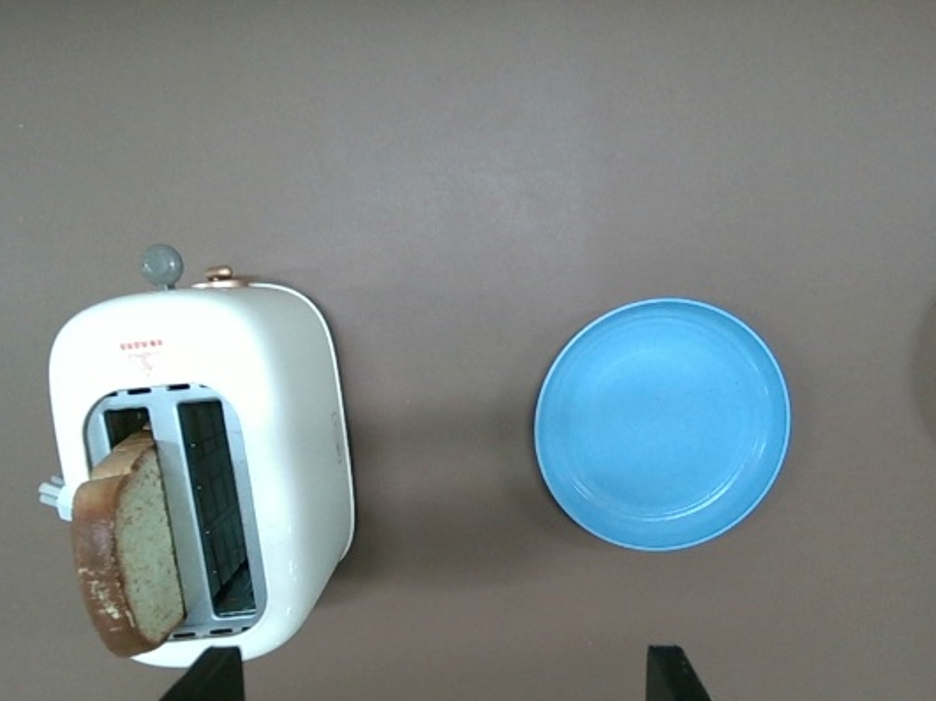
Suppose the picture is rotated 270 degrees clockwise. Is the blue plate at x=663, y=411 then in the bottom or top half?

top

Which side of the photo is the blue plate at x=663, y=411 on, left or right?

right

